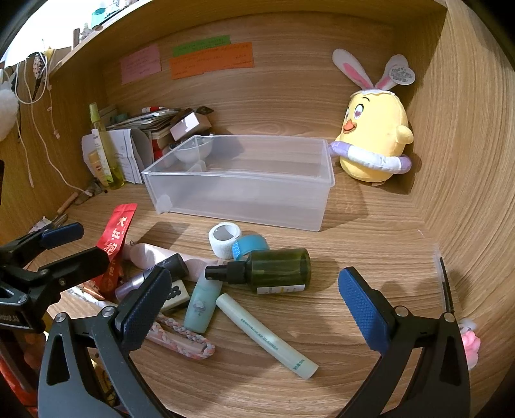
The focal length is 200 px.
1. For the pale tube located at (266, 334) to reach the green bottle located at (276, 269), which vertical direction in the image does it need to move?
up
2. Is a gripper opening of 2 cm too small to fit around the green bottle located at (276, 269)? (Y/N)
Y
